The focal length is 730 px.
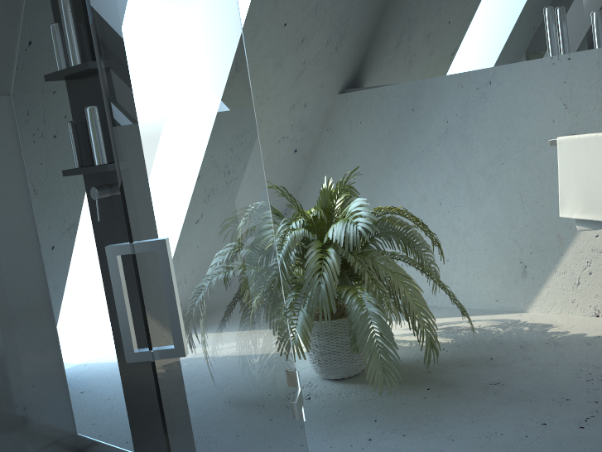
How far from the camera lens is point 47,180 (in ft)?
8.48

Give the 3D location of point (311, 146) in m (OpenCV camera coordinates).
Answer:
(0.06, -0.47, 4.34)

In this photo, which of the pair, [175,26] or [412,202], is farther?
[412,202]

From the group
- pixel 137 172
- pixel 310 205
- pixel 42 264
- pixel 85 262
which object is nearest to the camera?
pixel 137 172

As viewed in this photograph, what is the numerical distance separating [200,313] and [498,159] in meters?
2.79

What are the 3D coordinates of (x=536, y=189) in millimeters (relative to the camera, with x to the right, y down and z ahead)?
(1128, -173, 3540)

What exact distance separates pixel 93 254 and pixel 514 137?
211cm

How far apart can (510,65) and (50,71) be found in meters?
2.14

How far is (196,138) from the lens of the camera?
1240 millimetres

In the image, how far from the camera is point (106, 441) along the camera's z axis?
268 centimetres

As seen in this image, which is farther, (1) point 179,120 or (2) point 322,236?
(2) point 322,236

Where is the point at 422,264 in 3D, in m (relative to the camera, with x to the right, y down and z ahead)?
(0.53, 0.17, 3.22)

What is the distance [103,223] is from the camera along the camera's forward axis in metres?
2.29

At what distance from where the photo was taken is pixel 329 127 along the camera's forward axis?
429cm

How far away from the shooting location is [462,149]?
3.75 metres

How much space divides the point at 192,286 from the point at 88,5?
44 centimetres

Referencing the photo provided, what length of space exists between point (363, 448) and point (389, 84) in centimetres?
224

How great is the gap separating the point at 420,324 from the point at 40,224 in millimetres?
1484

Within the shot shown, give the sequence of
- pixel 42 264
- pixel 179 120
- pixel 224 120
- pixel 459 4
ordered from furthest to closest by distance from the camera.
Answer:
pixel 459 4 > pixel 42 264 > pixel 224 120 > pixel 179 120

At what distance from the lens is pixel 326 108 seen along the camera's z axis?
165 inches

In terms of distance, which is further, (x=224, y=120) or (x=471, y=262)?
(x=471, y=262)

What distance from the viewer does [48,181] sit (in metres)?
2.58

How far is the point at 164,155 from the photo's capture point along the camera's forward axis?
105cm
